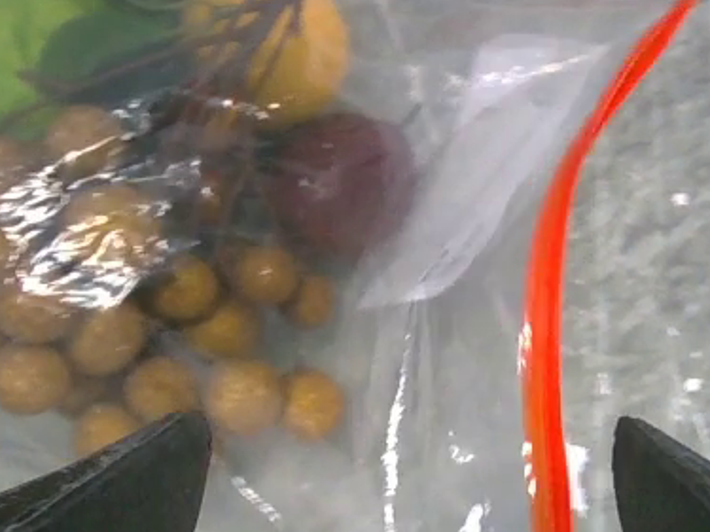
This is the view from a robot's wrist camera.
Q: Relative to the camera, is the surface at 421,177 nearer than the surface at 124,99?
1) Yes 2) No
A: 2) No
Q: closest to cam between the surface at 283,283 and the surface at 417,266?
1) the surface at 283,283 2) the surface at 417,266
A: 1) the surface at 283,283
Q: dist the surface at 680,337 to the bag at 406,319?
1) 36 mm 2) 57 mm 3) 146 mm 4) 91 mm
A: 3) 146 mm
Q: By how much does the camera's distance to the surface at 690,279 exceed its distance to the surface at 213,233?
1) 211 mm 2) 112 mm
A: 2) 112 mm
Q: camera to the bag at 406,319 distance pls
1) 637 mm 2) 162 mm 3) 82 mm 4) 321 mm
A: 4) 321 mm
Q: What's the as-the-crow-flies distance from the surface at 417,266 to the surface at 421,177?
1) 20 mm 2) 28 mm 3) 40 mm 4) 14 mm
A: 3) 40 mm
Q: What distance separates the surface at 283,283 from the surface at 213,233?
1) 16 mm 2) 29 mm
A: 2) 29 mm
